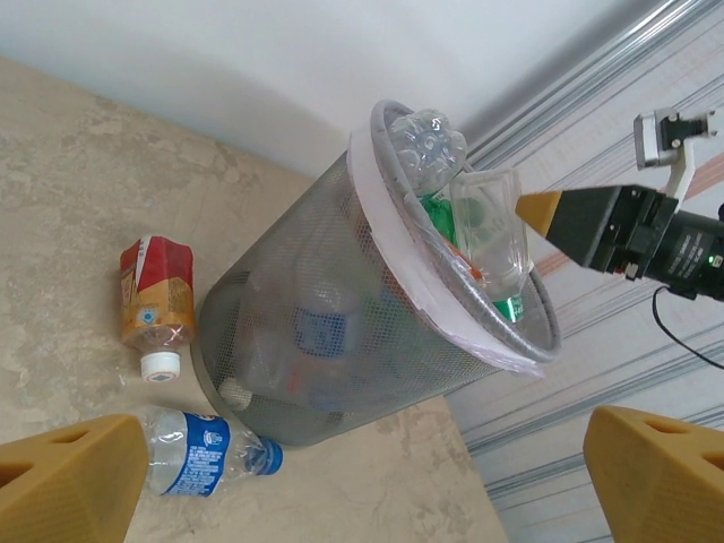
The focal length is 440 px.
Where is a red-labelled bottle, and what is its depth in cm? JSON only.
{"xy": [156, 266], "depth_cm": 38.9}
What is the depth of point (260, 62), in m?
0.600
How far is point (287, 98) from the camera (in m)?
0.670
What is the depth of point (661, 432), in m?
0.076
